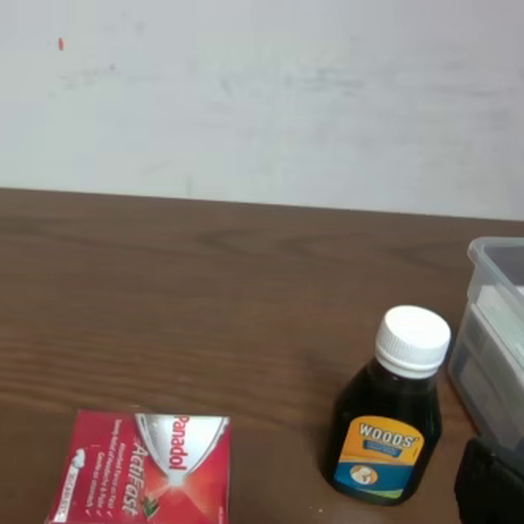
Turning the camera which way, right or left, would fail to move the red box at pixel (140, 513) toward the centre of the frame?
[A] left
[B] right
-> B
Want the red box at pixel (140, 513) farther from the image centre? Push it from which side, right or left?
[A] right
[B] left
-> A
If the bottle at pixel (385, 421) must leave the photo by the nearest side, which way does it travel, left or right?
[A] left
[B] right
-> B
